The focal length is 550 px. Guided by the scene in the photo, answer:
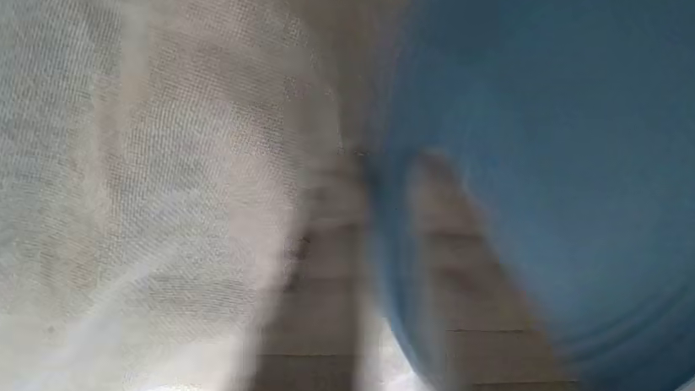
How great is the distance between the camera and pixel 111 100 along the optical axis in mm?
121

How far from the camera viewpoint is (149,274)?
0.467 feet

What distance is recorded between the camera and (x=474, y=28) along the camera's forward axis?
15.0 cm

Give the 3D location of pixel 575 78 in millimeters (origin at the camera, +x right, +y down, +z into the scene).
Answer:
(70, -36, 168)

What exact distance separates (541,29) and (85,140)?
0.411 feet

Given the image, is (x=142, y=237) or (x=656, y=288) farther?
(x=656, y=288)

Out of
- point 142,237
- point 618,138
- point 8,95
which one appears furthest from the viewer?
point 618,138

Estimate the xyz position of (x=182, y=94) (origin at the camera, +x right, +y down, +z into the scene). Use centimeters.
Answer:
(-3.7, -2.3, 12.2)

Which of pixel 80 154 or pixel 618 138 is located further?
pixel 618 138

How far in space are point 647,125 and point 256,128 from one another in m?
0.132

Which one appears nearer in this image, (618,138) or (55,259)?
(55,259)

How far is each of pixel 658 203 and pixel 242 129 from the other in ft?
0.494

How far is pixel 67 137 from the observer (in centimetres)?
12.1

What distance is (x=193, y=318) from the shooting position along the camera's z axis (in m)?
0.155

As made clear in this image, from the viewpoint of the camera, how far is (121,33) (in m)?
0.116

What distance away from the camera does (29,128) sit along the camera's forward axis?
0.117 metres

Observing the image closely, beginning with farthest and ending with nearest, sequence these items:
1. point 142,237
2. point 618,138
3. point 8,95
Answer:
1. point 618,138
2. point 142,237
3. point 8,95

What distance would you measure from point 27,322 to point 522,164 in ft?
0.481

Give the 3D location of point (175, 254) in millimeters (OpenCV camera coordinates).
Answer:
(-44, 15, 141)

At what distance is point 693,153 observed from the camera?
0.633 ft

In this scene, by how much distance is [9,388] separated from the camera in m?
0.151

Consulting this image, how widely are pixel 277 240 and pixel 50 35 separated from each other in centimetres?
7.0

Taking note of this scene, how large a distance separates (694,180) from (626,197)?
2.9cm
